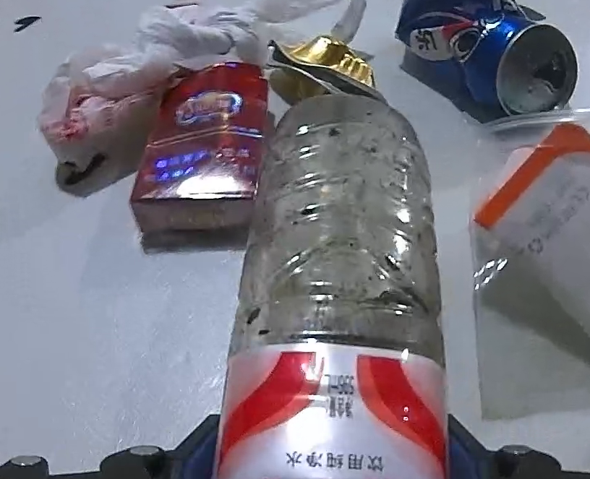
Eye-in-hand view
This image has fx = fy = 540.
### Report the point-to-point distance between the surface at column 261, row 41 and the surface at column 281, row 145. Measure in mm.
140

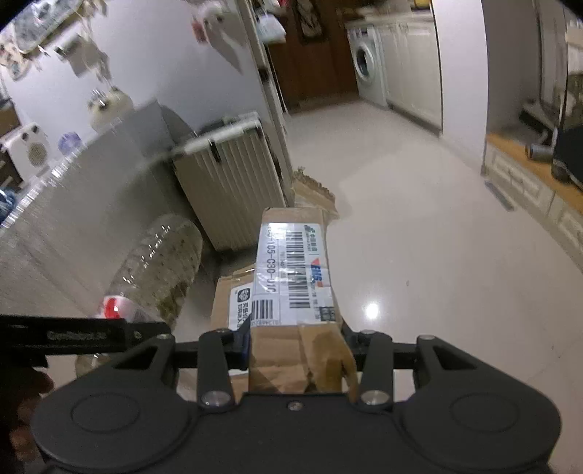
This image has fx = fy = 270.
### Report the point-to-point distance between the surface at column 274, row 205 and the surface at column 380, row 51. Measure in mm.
1867

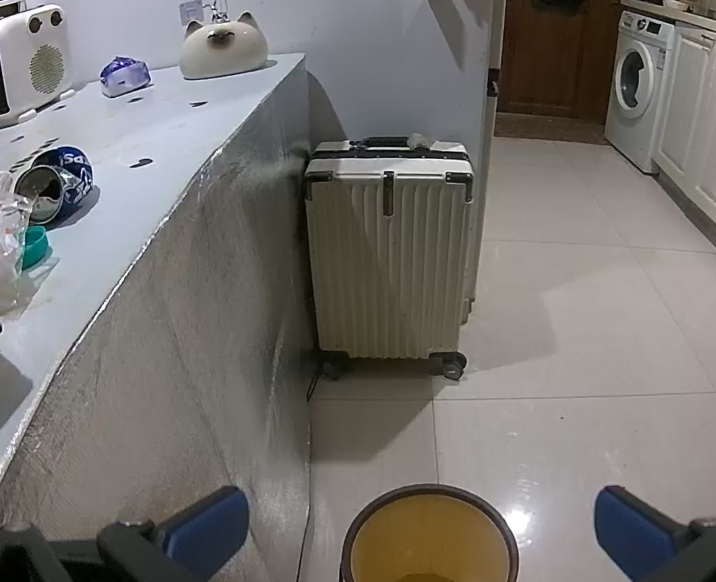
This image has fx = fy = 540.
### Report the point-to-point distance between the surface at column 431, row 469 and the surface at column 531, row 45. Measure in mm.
2724

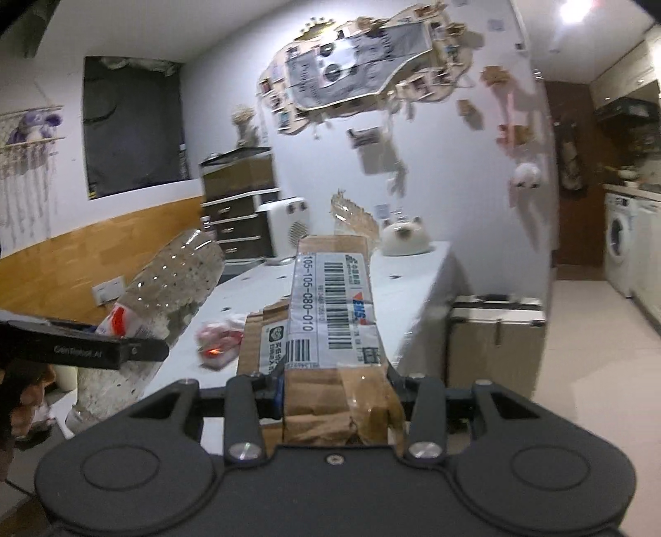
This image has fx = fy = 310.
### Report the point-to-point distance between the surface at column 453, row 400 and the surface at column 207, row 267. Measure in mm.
239

